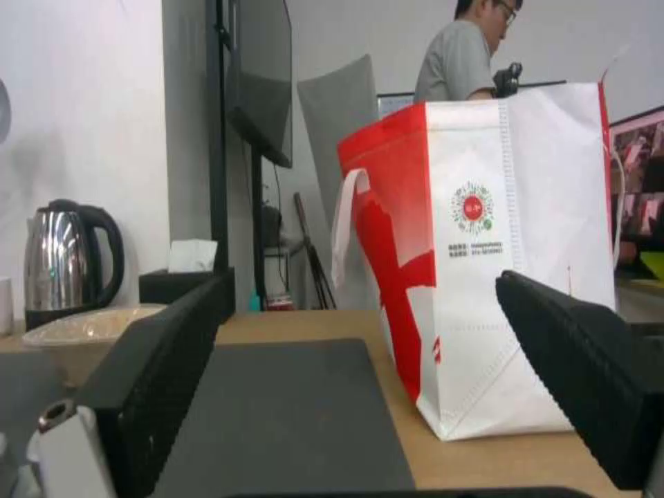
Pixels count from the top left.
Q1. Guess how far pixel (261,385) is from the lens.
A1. 0.514 m

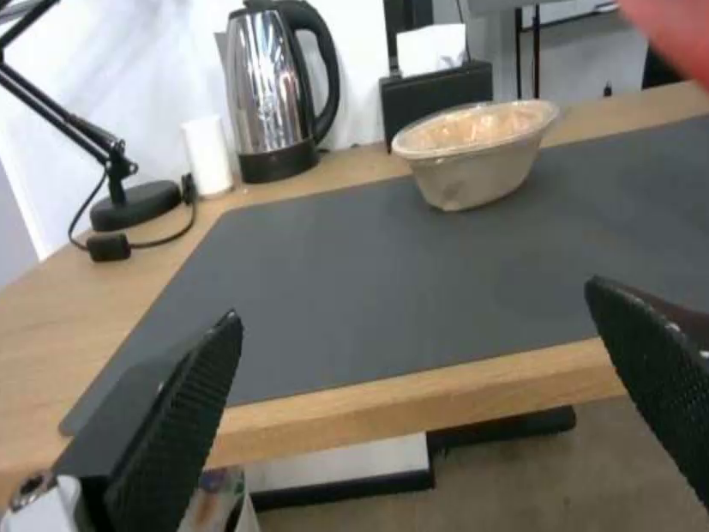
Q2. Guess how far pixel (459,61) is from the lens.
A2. 0.771 m

